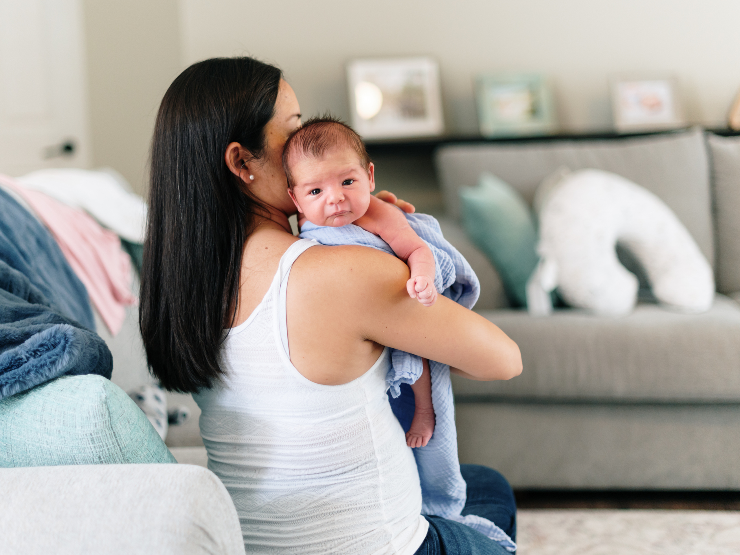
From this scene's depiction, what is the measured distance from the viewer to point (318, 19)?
3059mm

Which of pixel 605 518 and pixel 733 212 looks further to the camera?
pixel 733 212

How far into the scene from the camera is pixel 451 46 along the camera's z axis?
305cm

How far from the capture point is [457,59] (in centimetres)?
305

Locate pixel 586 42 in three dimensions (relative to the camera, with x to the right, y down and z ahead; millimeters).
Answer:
(1010, -1097, 2979)

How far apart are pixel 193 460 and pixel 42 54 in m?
2.63

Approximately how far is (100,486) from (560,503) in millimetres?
1556

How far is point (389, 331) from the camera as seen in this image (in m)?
0.73

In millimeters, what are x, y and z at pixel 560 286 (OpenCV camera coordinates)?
(579, 27, 1943)

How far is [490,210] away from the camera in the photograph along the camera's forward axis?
2026 millimetres

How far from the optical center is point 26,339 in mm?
797

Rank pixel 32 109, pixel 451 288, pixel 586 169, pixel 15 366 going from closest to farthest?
pixel 15 366 < pixel 451 288 < pixel 586 169 < pixel 32 109

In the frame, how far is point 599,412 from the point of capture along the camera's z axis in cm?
179

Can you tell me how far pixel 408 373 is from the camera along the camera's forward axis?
79 centimetres

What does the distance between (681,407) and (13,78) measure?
3.02m

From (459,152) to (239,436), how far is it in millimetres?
1854

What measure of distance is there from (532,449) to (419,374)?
45.6 inches

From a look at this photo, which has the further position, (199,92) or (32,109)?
(32,109)

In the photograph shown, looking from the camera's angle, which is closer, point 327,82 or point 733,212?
point 733,212

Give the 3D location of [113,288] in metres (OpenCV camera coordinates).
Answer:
(-0.67, 0.03, 1.65)

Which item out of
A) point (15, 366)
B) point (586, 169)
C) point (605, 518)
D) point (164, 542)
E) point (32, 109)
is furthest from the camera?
point (32, 109)

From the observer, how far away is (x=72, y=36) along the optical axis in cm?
314

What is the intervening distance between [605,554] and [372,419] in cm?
111
